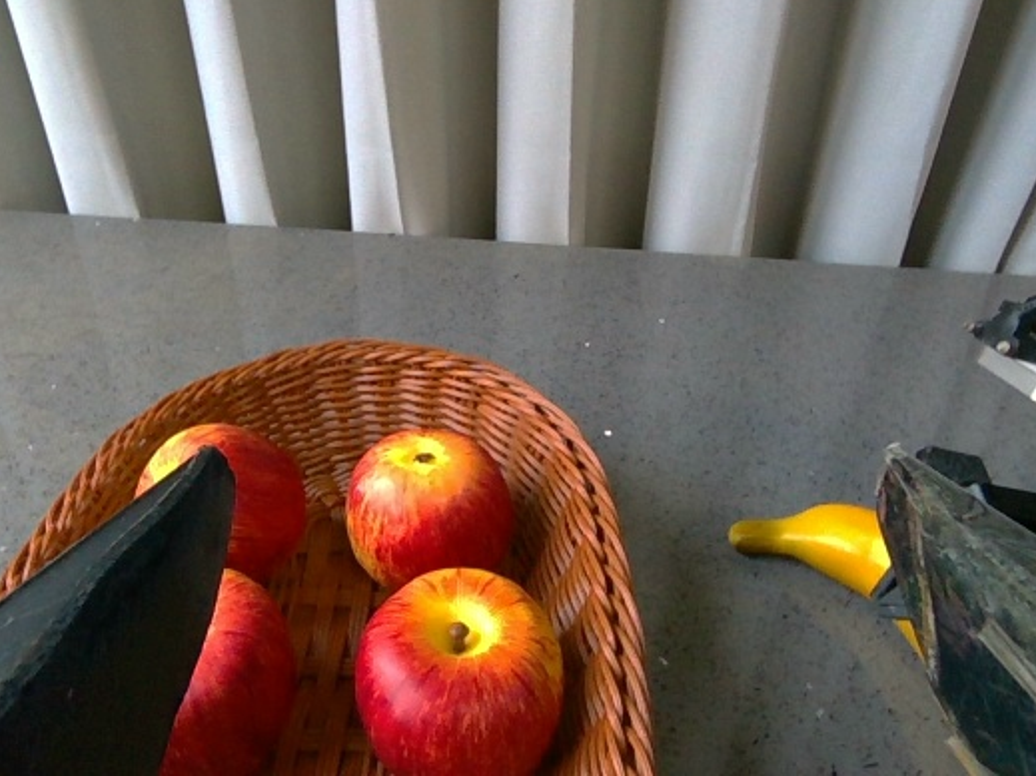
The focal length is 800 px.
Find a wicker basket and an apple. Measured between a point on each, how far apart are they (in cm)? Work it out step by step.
Wicker basket: at (328, 397), depth ≈ 42.6 cm
Apple: at (458, 667), depth ≈ 25.2 cm
Gap in the image plane ≈ 9.9 cm
Depth gap = 42.6 - 25.2 = 17.4 cm
Distance = sqrt(gap in the image plane^2 + depth gap^2) = sqrt(9.9^2 + 17.4^2) = 20.0 cm
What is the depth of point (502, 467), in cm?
39.8
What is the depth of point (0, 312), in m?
0.599
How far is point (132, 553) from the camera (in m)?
0.077
